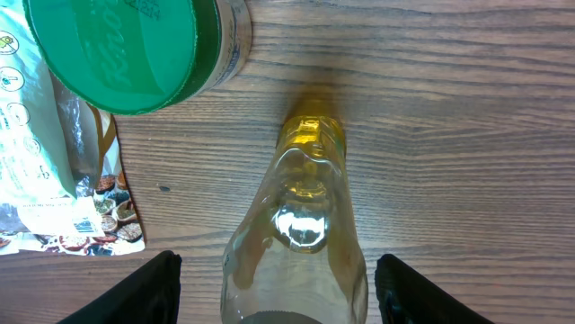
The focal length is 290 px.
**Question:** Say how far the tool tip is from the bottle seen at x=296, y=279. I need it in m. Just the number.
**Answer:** 0.019

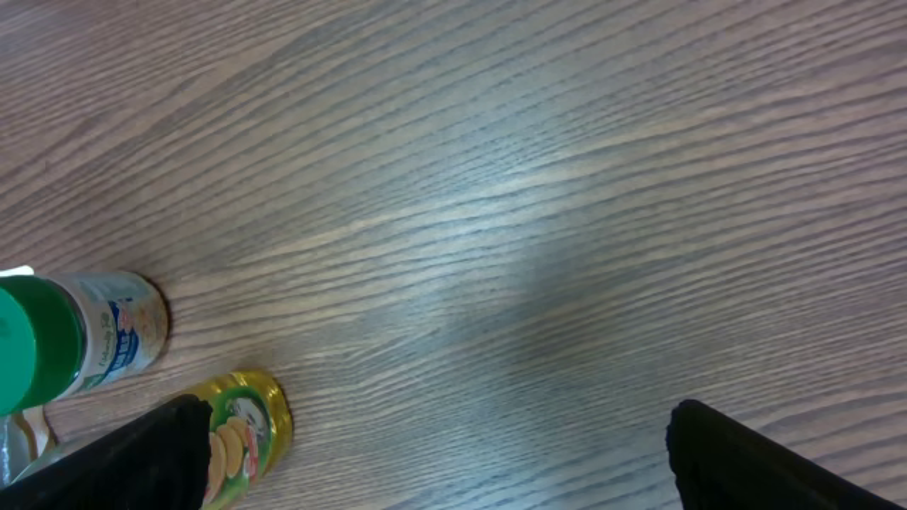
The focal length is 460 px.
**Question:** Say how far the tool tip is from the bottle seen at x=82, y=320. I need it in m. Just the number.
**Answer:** 0.228

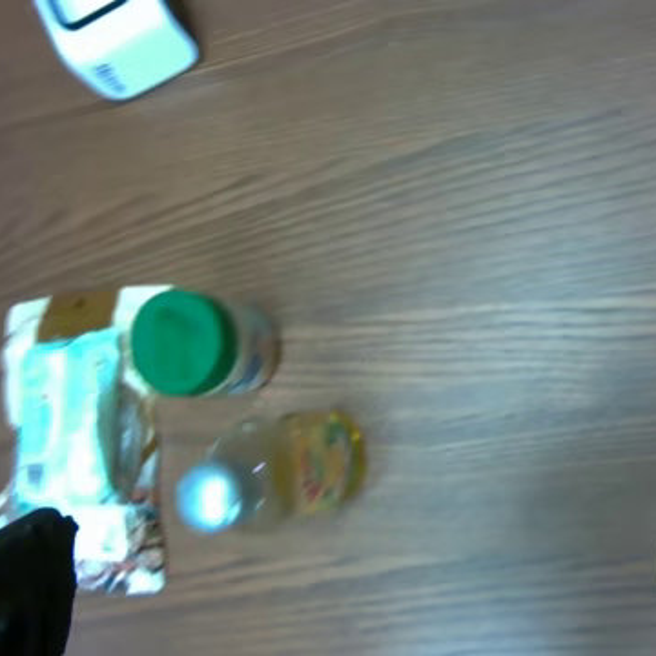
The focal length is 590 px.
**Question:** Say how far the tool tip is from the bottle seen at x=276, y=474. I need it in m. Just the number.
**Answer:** 0.202

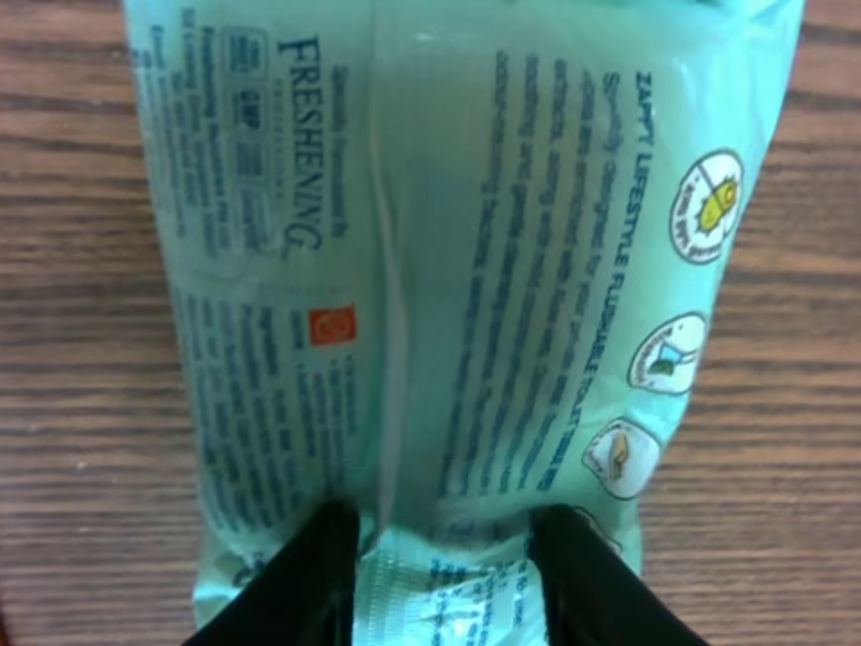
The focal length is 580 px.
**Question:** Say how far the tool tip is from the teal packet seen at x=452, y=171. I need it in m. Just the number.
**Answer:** 0.058

